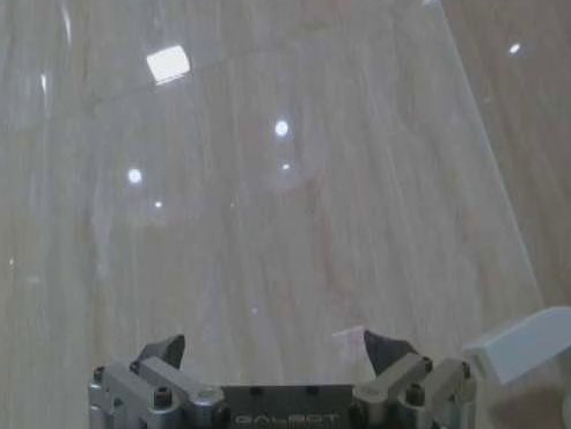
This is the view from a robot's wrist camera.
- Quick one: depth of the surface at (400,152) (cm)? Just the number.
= 57.5
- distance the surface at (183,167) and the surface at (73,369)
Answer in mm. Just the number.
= 278
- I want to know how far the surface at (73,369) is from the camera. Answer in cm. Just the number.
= 50.9
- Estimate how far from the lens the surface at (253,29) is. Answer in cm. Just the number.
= 68.6
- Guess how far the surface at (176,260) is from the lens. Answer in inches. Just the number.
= 21.7
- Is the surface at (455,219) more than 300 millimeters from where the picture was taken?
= yes
